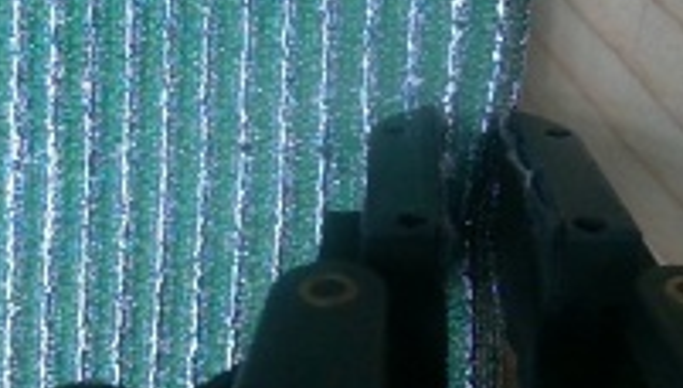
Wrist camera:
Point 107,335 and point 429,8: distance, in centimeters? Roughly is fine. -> 7 cm
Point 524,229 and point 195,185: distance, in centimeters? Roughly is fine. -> 5 cm
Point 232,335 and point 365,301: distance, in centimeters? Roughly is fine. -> 6 cm
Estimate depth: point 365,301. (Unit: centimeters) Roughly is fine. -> 7 cm
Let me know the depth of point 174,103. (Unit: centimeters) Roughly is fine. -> 11 cm
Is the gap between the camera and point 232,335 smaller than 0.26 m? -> yes
